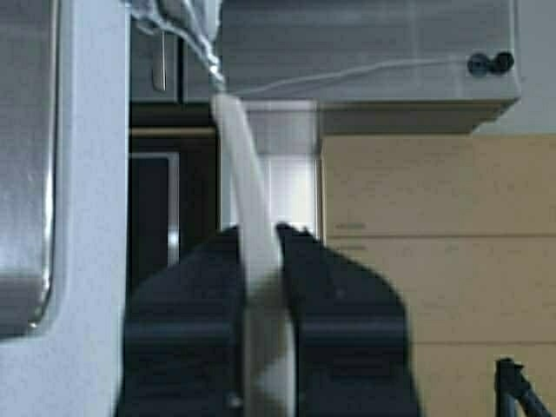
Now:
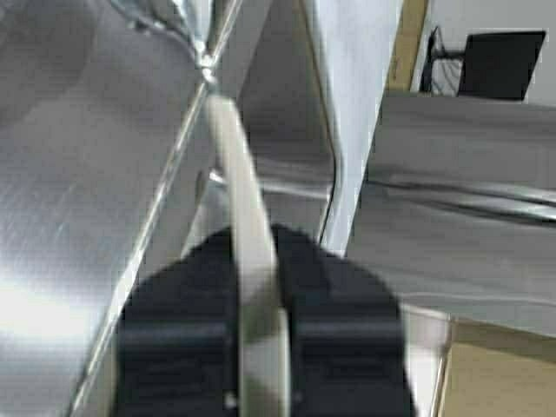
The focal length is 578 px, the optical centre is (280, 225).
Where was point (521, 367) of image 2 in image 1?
[380, 147]
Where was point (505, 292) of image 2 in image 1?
[352, 68]
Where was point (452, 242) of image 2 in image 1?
[288, 25]
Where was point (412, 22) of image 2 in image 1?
out of view
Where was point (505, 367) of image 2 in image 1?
[364, 151]
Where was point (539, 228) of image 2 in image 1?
out of view
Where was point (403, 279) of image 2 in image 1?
[243, 77]
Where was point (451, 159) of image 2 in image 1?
out of view
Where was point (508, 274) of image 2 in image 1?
[352, 47]
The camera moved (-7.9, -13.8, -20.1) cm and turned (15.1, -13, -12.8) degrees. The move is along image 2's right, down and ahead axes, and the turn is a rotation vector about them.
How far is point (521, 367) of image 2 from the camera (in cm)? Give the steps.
Match in image 1: (380, 147)
Lens distortion: small
Without the rotation = (380, 147) rotated by (-15.1, 13, 12.8) degrees = (522, 341)
Disparity in y = 341 - 367 = -26 px
Pixels from centre = 341 - 225 = 116 px
Depth = (focal length * move down - pixels from centre * move ahead) / disparity = (578 * (-13.8) - 116 * (-20.1)) / (-26) = (-7976.4 - (-2331.6)) / (-26) = -5644.8 / (-26) = 217.1 cm
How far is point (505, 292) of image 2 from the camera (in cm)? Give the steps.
Match in image 1: (352, 68)
Lens distortion: small
Without the rotation = (352, 68) rotated by (-15.1, 13, 12.8) degrees = (504, 254)
Disparity in y = 254 - 292 = -38 px
Pixels from centre = 254 - 225 = 29 px
Depth = (focal length * move down - pixels from centre * move ahead) / disparity = (578 * (-13.8) - 29 * (-20.1)) / (-38) = (-7976.4 - (-582.9)) / (-38) = -7393.5 / (-38) = 194.6 cm
